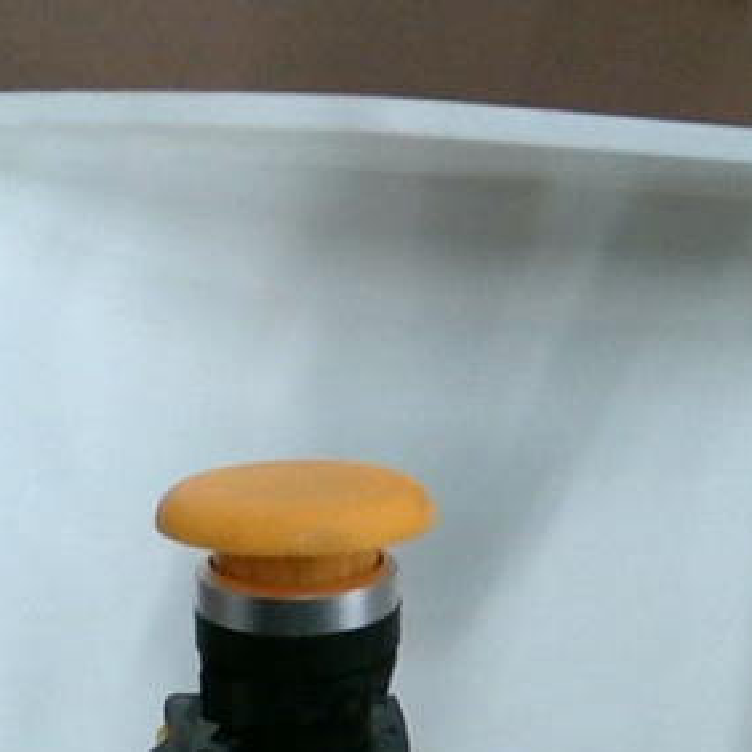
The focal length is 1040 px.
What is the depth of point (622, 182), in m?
0.19
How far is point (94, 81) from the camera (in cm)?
38.2
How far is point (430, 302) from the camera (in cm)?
20.0
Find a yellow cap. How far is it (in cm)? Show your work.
Position in the image: (286, 524)
Endpoints: (158, 526), (428, 526)
Span in pixels = 428 - 158 = 270 px
Actual span ≈ 3.8 cm
Distance from the camera = focal length × actual span / span in pixels = 1040 × 3.8 / 270 = 14.6 cm
